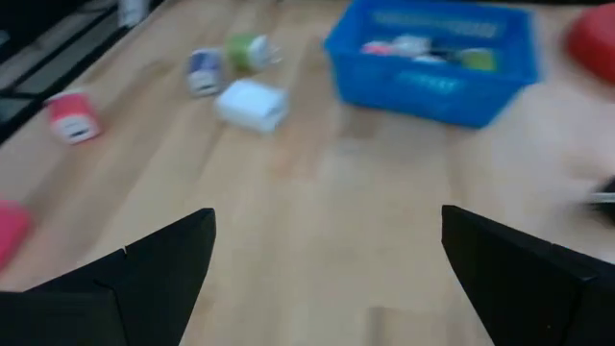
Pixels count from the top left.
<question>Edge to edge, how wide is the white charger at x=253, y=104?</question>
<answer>0.040 meters</answer>
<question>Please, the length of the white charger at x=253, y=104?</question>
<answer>0.057 meters</answer>
